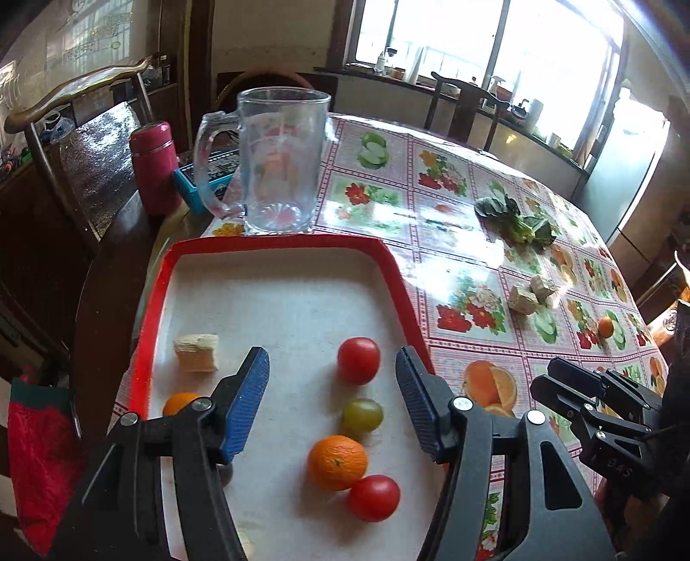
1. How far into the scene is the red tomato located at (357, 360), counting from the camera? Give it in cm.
17.3 cm.
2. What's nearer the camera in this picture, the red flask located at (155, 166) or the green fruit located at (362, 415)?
Should be the green fruit.
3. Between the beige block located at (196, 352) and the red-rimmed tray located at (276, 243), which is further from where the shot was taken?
The red-rimmed tray, it's more distant.
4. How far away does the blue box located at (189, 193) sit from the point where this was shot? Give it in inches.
Around 10.4 in.
